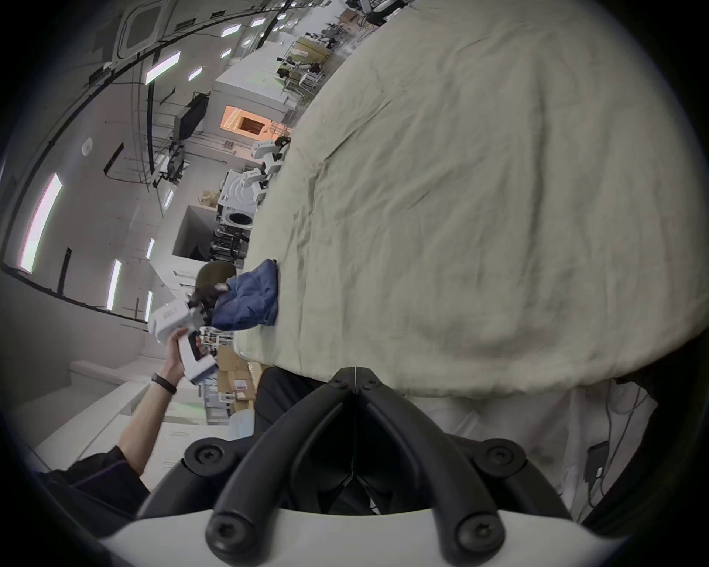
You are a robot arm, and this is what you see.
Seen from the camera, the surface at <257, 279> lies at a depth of 0.5 m.
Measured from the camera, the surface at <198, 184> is 5.5 m away.
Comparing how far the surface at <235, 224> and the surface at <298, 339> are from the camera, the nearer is the surface at <298, 339>.
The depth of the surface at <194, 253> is 5.9 m.
